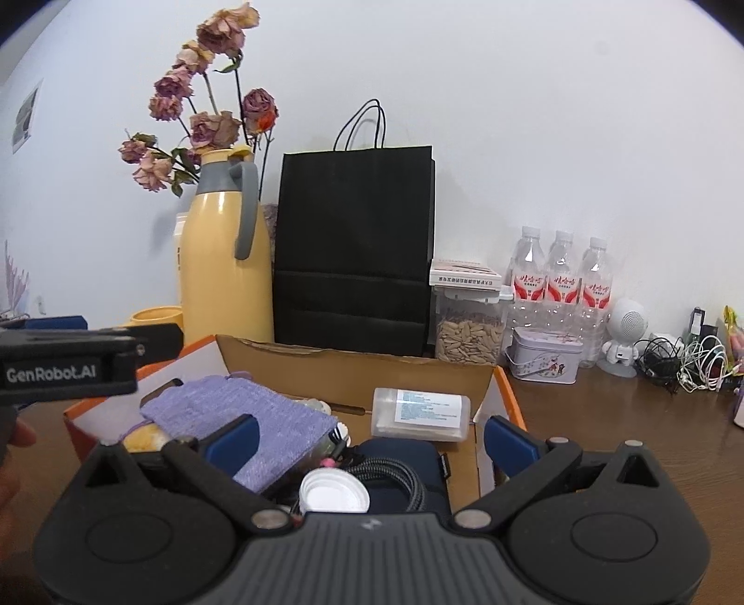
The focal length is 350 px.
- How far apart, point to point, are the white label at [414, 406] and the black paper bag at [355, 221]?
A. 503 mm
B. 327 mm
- B
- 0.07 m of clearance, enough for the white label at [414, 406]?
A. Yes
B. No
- A
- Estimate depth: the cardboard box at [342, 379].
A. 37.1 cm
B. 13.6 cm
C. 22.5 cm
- A
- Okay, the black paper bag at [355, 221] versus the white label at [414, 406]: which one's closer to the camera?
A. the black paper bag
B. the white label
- B
